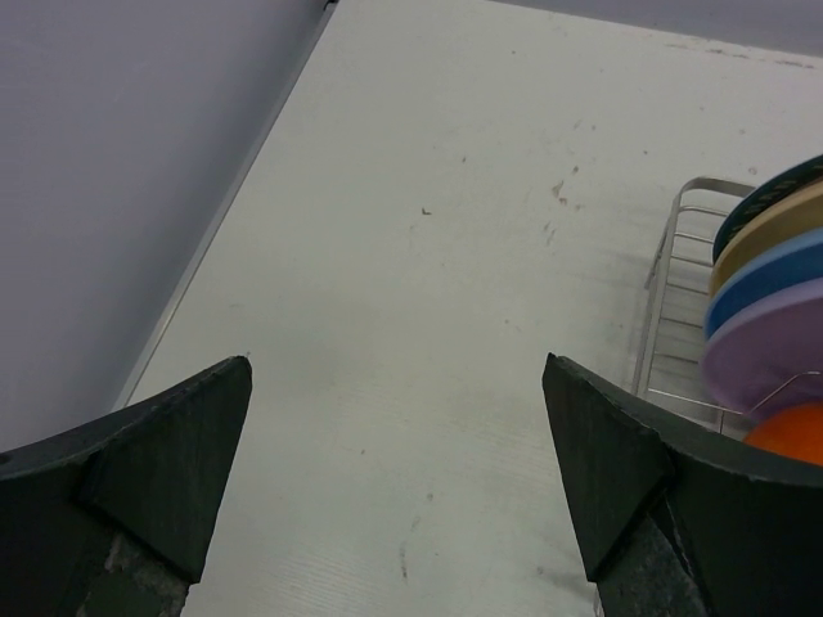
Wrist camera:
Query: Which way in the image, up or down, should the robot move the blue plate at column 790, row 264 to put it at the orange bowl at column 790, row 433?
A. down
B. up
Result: A
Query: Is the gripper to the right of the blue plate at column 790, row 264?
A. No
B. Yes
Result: A
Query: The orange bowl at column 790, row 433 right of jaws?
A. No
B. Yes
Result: B
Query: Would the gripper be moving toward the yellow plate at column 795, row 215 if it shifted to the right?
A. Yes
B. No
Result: A
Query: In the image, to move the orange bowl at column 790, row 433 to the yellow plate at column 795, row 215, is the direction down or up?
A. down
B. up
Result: B
